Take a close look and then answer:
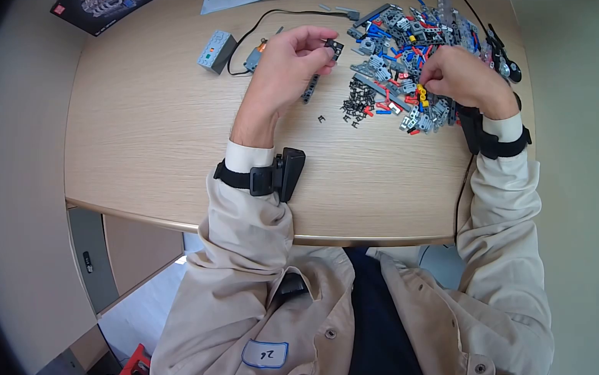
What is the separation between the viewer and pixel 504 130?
185 millimetres

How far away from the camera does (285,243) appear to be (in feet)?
1.15

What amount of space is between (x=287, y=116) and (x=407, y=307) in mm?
313

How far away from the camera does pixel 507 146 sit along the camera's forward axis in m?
0.19

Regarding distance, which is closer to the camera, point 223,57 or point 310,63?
point 310,63

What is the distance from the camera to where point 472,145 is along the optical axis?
0.27 m

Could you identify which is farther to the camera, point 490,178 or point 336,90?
point 336,90

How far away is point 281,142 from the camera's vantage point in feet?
1.15

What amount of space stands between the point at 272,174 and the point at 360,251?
32.0 cm

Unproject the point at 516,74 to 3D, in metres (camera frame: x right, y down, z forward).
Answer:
(0.419, -0.222, 0.273)

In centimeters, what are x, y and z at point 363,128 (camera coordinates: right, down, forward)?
(9.4, -8.8, 33.2)

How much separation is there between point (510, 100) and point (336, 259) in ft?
1.20

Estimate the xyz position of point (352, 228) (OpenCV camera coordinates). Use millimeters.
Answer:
(80, 64, 354)

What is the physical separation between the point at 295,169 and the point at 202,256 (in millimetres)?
186

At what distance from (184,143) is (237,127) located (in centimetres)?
18.1

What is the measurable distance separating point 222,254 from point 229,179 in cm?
9.1

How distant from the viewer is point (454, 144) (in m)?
0.32

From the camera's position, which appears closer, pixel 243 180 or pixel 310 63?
pixel 310 63

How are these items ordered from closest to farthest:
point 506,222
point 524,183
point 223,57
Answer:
1. point 524,183
2. point 506,222
3. point 223,57

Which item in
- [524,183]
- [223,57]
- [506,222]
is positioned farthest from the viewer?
[223,57]

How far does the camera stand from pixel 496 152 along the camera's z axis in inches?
8.34

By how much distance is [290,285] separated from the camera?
31.6 centimetres

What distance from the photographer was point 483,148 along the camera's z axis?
23.4 centimetres
